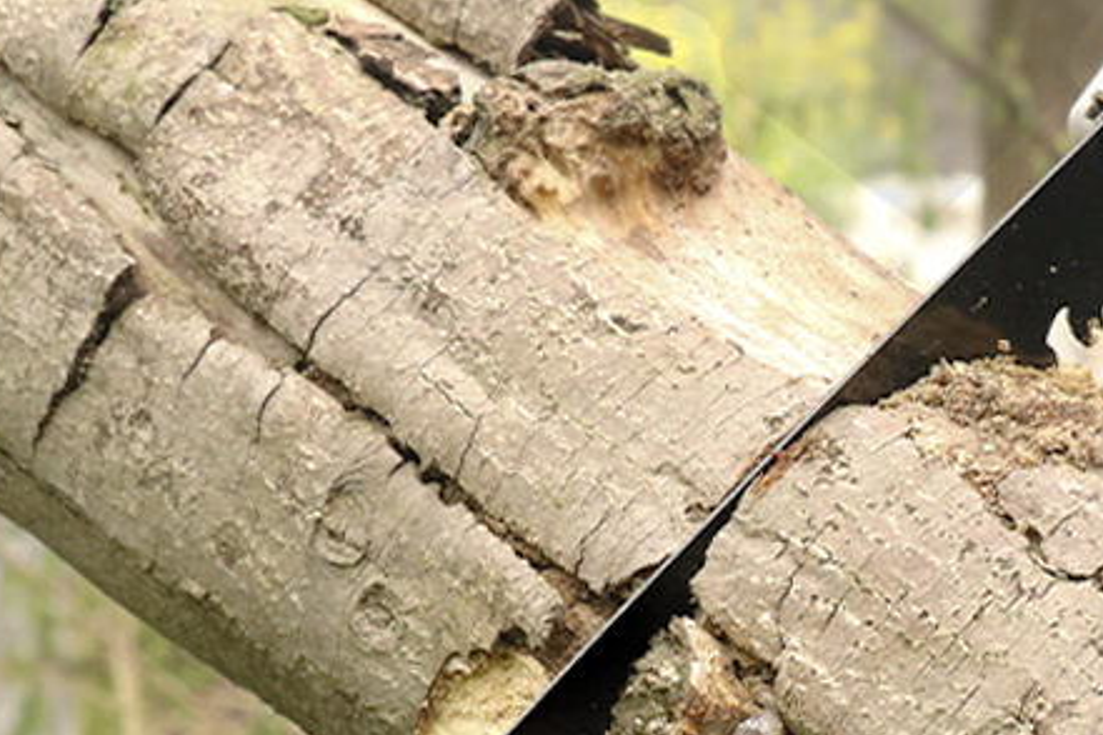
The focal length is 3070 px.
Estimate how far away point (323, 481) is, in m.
0.433
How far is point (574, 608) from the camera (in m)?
0.421
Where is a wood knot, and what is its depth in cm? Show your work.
Position in the image: (596, 138)
Opposite edges: (463, 133), (726, 143)
Apparent size = √((726 − 463)² + (143 − 133)²) = 263 px
Actual size ≈ 3.9 cm
Distance from the camera = focal length × actual size / apparent size = 3070 × 3.9 / 263 = 45.5 cm
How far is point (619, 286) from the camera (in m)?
0.440
